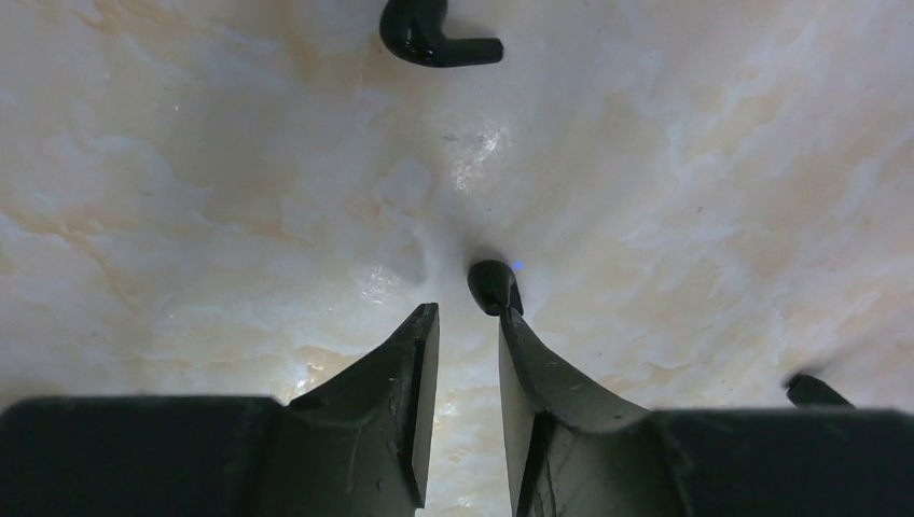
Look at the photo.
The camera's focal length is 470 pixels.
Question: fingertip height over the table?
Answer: 0.7in

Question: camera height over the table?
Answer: 5.0in

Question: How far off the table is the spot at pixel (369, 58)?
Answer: 0.0in

